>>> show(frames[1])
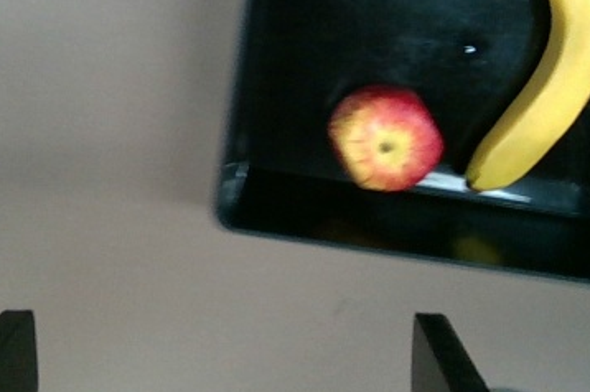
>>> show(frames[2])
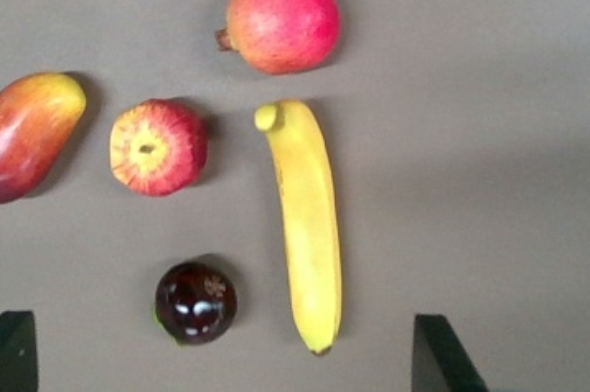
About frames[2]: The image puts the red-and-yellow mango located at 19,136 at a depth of forty-six centimetres.
